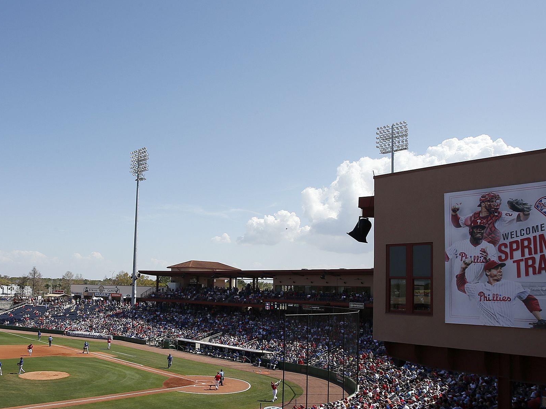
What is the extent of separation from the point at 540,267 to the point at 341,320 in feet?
47.4

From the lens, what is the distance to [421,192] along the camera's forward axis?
16016mm

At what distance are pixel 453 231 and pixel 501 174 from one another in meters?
1.89

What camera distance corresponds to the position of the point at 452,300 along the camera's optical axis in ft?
49.6

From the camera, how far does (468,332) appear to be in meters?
14.8

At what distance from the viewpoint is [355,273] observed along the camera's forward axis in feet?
174

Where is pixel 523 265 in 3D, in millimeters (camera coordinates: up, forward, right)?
(-1664, 14195, 6380)

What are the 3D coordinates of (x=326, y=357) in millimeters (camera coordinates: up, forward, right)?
(-11960, 39786, 4020)

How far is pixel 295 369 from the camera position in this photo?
145ft

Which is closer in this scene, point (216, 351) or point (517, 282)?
point (517, 282)

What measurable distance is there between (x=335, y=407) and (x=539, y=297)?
15.4 meters

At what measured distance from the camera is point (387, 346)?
54.1ft

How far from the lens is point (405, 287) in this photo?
16032 millimetres

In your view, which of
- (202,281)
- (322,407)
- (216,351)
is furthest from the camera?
(202,281)

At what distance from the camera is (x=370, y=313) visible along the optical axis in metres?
51.0

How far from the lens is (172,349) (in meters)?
53.3

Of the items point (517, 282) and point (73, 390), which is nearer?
point (517, 282)

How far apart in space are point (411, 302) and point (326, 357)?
75.0ft

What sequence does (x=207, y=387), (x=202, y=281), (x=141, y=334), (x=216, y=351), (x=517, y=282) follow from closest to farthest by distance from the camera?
(x=517, y=282) < (x=207, y=387) < (x=216, y=351) < (x=141, y=334) < (x=202, y=281)

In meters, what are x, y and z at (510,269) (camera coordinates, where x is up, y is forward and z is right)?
(-1.79, 14.35, 6.14)

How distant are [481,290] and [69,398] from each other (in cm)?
2581

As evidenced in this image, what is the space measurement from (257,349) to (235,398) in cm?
1593
